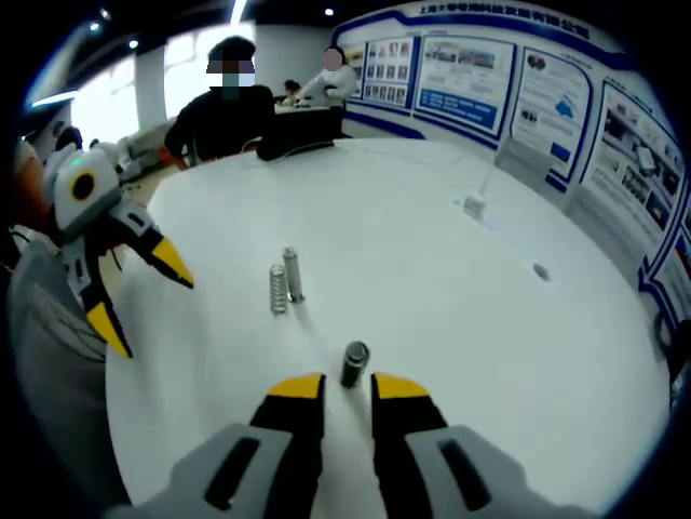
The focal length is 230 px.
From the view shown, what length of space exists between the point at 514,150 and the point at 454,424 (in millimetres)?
1972

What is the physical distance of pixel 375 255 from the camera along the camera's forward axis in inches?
10.51

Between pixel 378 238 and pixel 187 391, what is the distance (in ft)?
0.899

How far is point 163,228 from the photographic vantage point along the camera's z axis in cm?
28.1

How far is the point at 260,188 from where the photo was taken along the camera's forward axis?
0.378 metres

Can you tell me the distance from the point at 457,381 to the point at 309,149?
2.046 ft

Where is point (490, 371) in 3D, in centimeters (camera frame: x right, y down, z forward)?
(13.2, 9.7, 16.5)

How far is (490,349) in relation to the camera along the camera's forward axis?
0.596ft

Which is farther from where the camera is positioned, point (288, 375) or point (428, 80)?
point (428, 80)

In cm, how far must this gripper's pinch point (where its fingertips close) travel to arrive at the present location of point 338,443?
6.2

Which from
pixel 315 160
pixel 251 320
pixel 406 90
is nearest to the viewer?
pixel 251 320

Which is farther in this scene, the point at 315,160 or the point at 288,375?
the point at 315,160

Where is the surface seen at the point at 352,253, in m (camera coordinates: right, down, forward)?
(0.004, -0.016, 0.266)

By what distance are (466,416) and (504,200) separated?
1.771 ft

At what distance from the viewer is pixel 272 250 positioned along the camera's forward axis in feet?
0.854

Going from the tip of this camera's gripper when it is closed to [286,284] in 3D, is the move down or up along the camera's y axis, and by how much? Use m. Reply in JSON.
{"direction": "up", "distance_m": 0.044}

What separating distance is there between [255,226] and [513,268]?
0.380m

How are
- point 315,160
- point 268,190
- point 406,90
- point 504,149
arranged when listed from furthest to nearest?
point 406,90 → point 504,149 → point 315,160 → point 268,190

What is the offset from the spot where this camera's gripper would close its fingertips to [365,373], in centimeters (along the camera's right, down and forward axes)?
(0.9, 2.2, 3.9)

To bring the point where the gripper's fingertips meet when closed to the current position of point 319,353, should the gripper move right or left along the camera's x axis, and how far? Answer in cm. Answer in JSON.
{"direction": "left", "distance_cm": 2.9}

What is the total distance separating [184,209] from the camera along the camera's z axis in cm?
32.5

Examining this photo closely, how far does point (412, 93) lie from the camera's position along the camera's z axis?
2.101 m

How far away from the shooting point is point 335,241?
0.279 m

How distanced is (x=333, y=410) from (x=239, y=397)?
73mm

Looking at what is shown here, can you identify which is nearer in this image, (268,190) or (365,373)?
(365,373)

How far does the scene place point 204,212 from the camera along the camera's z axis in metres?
0.318

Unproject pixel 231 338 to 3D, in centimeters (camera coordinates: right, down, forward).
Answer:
(-10.3, 6.3, 17.4)
